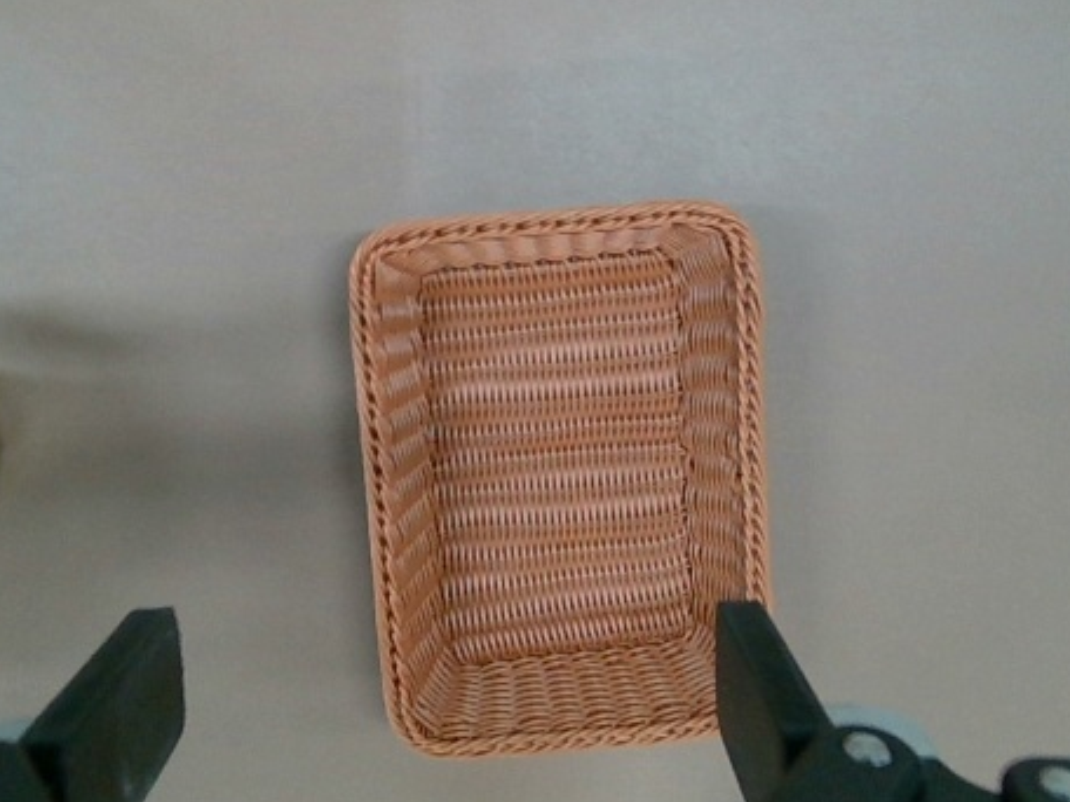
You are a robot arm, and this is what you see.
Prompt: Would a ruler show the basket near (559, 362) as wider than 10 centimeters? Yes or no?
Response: Yes.

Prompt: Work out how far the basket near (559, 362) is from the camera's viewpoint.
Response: 59.7 centimeters.

